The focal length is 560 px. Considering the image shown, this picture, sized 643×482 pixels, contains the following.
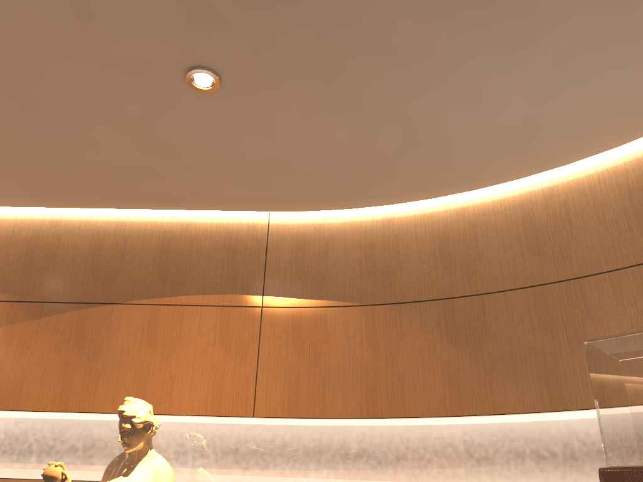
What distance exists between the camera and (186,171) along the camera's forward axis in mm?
3668

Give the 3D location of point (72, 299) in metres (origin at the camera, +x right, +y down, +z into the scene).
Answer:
(-1.77, 0.42, 3.95)

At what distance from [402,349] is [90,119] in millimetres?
2363

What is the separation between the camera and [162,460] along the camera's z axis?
2895mm

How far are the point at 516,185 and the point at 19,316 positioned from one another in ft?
11.6

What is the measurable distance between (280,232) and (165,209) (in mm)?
872

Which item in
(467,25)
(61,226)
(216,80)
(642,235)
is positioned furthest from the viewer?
(61,226)

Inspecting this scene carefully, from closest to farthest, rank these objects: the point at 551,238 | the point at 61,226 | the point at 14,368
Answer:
the point at 551,238
the point at 14,368
the point at 61,226

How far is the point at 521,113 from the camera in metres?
3.06

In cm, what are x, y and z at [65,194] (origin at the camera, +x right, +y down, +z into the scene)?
(-183, -33, 398)

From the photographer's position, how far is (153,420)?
2914mm

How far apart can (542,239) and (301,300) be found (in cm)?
164

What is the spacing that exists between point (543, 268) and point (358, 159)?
1325 millimetres

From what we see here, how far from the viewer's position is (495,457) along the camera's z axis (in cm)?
315

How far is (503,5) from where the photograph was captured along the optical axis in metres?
2.42

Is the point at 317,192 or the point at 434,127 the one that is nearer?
the point at 434,127

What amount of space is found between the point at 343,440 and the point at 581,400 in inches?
55.1

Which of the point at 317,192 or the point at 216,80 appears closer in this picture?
the point at 216,80

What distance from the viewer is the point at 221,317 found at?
3877 millimetres

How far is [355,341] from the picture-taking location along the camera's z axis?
3.72 m

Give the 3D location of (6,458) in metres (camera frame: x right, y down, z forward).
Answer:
(-1.98, 1.36, 3.49)

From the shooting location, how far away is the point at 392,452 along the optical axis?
3.36 metres

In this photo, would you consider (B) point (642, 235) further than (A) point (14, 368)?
No
